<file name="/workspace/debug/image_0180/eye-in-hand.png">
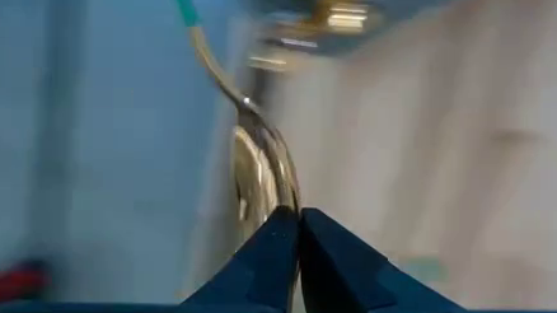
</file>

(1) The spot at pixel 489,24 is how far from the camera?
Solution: 327 millimeters
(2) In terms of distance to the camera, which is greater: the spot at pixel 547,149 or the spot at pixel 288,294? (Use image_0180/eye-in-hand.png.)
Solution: the spot at pixel 547,149
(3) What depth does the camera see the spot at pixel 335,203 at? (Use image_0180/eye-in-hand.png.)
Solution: 388 millimeters
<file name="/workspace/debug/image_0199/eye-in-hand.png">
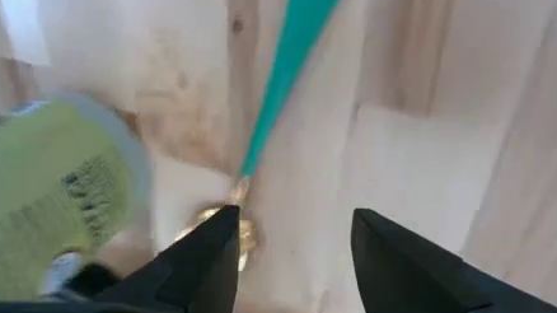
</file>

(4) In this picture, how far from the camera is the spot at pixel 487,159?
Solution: 120 millimeters
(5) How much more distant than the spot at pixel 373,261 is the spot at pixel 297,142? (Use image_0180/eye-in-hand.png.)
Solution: 322 millimeters
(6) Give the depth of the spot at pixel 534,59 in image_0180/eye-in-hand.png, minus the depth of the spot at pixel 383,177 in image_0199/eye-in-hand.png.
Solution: 184 millimeters
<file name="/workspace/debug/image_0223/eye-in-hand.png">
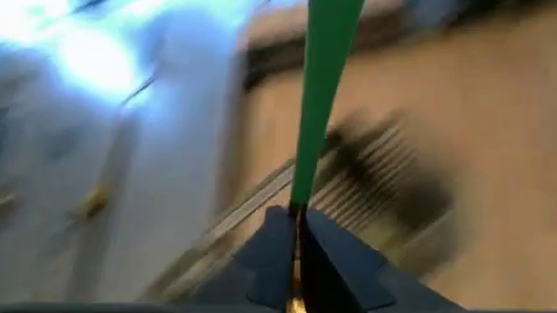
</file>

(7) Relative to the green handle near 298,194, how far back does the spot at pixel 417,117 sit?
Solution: 453 millimeters
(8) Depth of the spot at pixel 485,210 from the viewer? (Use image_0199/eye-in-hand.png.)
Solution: 128 millimeters
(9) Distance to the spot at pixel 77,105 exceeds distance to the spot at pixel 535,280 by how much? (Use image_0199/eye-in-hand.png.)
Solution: 21 millimeters
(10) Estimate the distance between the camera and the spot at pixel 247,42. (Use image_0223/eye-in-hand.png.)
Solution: 767 millimeters
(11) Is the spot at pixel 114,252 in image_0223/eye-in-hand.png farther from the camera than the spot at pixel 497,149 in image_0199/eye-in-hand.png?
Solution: yes
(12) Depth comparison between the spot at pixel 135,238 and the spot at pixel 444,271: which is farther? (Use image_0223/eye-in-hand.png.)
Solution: the spot at pixel 135,238
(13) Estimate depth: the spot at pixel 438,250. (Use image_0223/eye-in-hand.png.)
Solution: 456 millimeters
